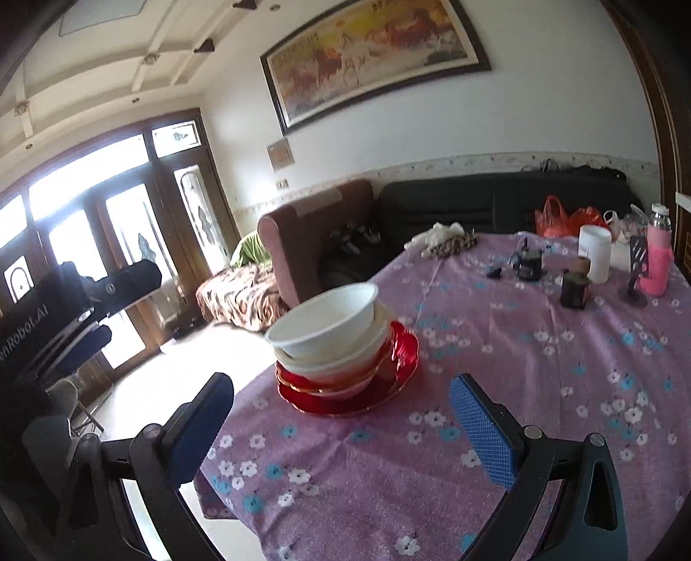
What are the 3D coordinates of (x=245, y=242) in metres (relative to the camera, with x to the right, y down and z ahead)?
(-1.013, -0.590, 2.642)

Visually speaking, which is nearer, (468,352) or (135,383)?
(468,352)

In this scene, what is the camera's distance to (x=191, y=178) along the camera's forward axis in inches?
105.84

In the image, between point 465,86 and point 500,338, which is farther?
point 465,86

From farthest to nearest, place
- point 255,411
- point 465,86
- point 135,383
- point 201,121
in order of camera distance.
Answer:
1. point 201,121
2. point 135,383
3. point 465,86
4. point 255,411

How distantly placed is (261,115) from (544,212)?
2634 mm

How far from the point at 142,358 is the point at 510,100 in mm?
3983

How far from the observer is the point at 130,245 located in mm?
2200

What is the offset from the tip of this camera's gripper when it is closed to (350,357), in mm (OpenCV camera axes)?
(8, 25, 139)

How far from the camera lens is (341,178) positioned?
2128mm

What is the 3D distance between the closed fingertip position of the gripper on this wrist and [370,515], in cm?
18.7

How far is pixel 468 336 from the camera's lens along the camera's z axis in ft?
1.271

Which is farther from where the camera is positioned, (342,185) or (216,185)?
(216,185)

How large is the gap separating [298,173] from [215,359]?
6.102ft

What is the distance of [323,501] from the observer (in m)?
0.214

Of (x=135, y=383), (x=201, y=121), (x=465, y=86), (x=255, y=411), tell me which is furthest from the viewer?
(x=201, y=121)

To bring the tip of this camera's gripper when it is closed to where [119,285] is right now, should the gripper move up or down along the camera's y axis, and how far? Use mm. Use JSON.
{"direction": "up", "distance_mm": 41}

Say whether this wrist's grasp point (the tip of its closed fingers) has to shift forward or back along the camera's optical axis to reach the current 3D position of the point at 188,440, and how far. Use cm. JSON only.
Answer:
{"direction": "back", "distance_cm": 6.2}

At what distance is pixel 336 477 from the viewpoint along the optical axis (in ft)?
0.786

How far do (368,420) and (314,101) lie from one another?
7.827 feet

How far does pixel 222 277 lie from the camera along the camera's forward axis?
2526mm

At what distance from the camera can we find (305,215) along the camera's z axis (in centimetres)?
146.7

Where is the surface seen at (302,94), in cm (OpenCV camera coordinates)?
(-34.5, -179.8, 182.0)

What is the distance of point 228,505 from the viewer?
0.709 feet

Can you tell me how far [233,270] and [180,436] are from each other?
2.839m

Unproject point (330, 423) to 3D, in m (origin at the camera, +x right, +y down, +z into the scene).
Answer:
(-0.014, 0.161, 0.311)

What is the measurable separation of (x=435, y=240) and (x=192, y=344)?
2.439 meters
